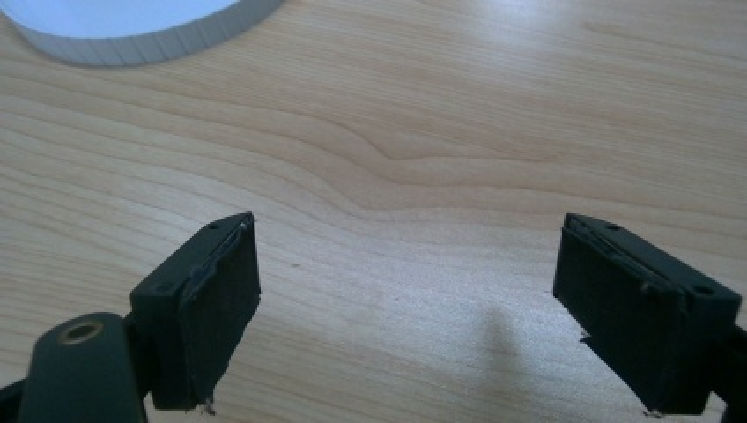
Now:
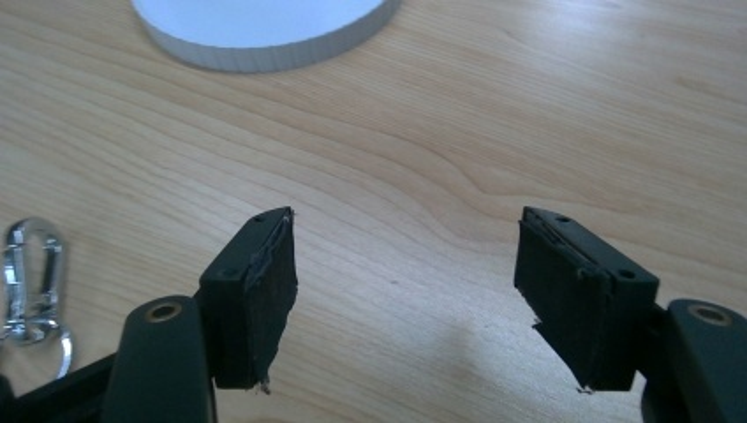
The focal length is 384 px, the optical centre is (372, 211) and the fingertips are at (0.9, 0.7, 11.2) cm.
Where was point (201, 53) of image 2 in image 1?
[77, 48]
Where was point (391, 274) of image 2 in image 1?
[292, 257]
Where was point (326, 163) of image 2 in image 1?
[220, 148]
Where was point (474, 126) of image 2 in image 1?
[379, 92]
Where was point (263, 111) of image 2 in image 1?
[151, 103]
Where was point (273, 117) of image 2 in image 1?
[163, 108]
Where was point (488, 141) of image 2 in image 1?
[394, 106]
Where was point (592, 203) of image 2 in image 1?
[505, 156]
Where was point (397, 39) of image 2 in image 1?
[296, 14]
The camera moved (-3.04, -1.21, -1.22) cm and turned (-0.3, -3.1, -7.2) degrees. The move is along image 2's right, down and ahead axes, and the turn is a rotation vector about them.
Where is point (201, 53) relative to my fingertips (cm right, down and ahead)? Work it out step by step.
Match in image 1: (77, 48)
Lens distortion: small
Corrected for the turn = (77, 48) rotated by (0.3, 3.1, 7.2) degrees = (130, 19)
Disparity in x = 130 - 201 = -71 px
Pixels from centre = 130 - 372 = -242 px
Depth = (focal length × move right - pixels from centre × move ahead) / disparity = (384 × (-3.04) - (-242) × (-1.22)) / (-71) = (-1167.36 - 295.24) / (-71) = -1462.6 / (-71) = 20.6 cm
Right of the camera = (x - centre x) × depth / focal length = (201 - 372) × 20.6 / 384 = -9.2 cm
Down from the camera = (y - centre y) × depth / focal length = (53 - 211) × 20.6 / 384 = -8.5 cm
From the fingertips = (right, down, depth) - fingertips = (-9.2, -8.5, 20.6) - (0.9, 0.7, 11.2) = (-10.1, -9.2, 9.4) cm
Between the fingers? no
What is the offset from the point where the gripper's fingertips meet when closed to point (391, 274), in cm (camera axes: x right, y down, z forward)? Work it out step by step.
Match in image 1: (292, 257)
Lens distortion: small
Corrected for the turn = (292, 257) rotated by (0.3, 3.1, 7.2) degrees = (309, 246)
Disparity in x = 309 - 391 = -82 px
Pixels from centre = 309 - 372 = -63 px
Depth = (focal length × move right - pixels from centre × move ahead) / disparity = (384 × (-3.04) - (-63) × (-1.22)) / (-82) = (-1167.36 - 76.86) / (-82) = -1244.22 / (-82) = 15.2 cm
Right of the camera = (x - centre x) × depth / focal length = (391 - 372) × 15.2 / 384 = 0.8 cm
Down from the camera = (y - centre y) × depth / focal length = (274 - 211) × 15.2 / 384 = 2.5 cm
From the fingertips = (right, down, depth) - fingertips = (0.8, 2.5, 15.2) - (0.9, 0.7, 11.2) = (-0.1, 1.8, 4.0) cm
Between the fingers? no
